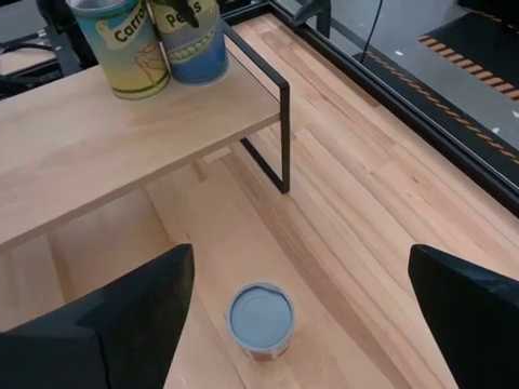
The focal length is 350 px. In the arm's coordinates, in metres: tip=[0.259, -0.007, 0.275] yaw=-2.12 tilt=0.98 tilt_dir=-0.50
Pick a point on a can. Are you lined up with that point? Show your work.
Can: at (115, 21)
Where the gripper would land if lowered straight down: (305, 387)
Error right in the image ≈ -0.160 m
Error up in the image ≈ 0.263 m
Image right, in the arm's axes = (cos(yaw), sin(yaw)) = (cos(-2.12), sin(-2.12)) = (-0.522, -0.853)
Image up, in the arm's axes = (-sin(yaw), cos(yaw)) = (0.853, -0.522)
Move = error right × image right + error up × image up = -0.160 × (-0.522, -0.853) + 0.263 × (0.853, -0.522) = (0.308, -0.001) m
Goal = tip + move = (0.259, -0.007) + (0.308, -0.001) = (0.567, -0.008) m
Distance to move = √(0.308² + (-0.001)²) = 0.308 m
Lined up (within 0.02 m)? 0.308 ≥ 0.02, so no
